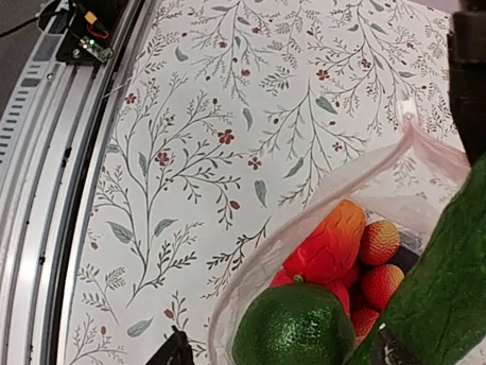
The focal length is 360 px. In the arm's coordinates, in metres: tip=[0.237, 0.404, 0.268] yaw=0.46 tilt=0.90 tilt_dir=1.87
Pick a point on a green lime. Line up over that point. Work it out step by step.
Green lime: pixel (294, 336)
Where the gripper would land: (247, 335)
Gap right in the image ≈ 0.021 m
Gap up in the image ≈ 0.000 m
Image right, in the arm's axes = (cos(yaw), sin(yaw)) = (cos(0.46), sin(0.46)) = (0.896, 0.444)
Image up, in the arm's axes = (-sin(yaw), cos(yaw)) = (-0.444, 0.896)
Move = gap right × image right + gap up × image up = 0.021 × (0.896, 0.444) + 0.000 × (-0.444, 0.896) = (0.019, 0.009) m
Goal = tip + move = (0.237, 0.404) + (0.019, 0.009) = (0.256, 0.413) m
Distance to move = √(0.019² + 0.009²) = 0.021 m
Lined up before moving (within 0.02 m)? 0.021 ≥ 0.02, so no
